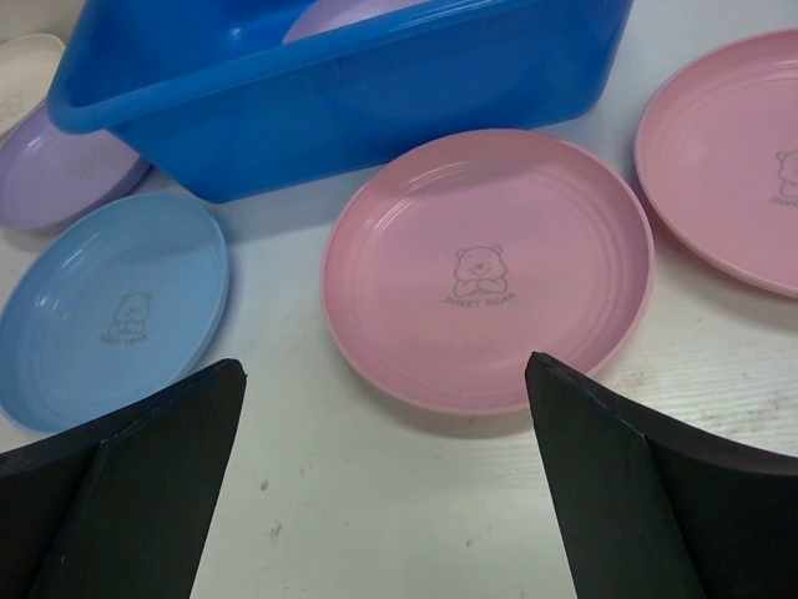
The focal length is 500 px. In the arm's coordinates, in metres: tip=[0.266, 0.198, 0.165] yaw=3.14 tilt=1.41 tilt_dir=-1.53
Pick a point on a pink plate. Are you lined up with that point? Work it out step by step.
Pink plate: pixel (494, 246)
Spot straight below the gripper: (464, 468)
Offset right in the image ~ 0.031 m
Offset up in the image ~ 0.140 m
Image right, in the arm's axes = (cos(yaw), sin(yaw)) = (cos(3.14), sin(3.14)) = (-1.000, 0.002)
Image up, in the arm's axes = (-sin(yaw), cos(yaw)) = (-0.002, -1.000)
Move = offset right * image right + offset up * image up = 0.031 * (-1.000, 0.002) + 0.140 * (-0.002, -1.000) = (-0.031, -0.140) m
Target = tip + move = (0.266, 0.198) + (-0.031, -0.140) = (0.235, 0.058) m
Length of the move = sqrt((-0.031)**2 + (-0.140)**2) = 0.143 m
Lined up (within 0.02 m)? 0.143 >= 0.02, so no
